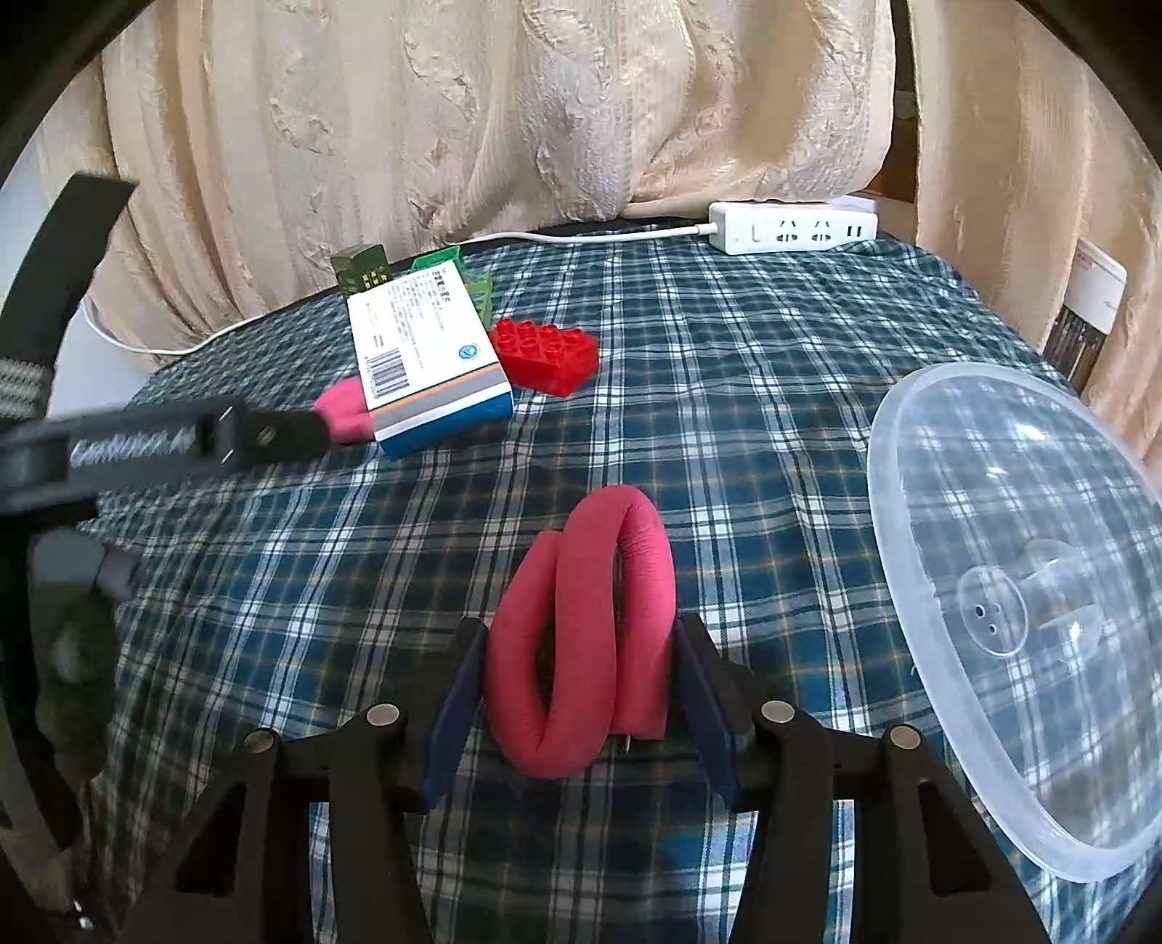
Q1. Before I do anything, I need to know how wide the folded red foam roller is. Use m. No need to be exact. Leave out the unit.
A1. 0.05

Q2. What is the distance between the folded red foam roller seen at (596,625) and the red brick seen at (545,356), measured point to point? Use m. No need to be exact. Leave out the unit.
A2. 0.15

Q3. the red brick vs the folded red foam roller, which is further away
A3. red brick

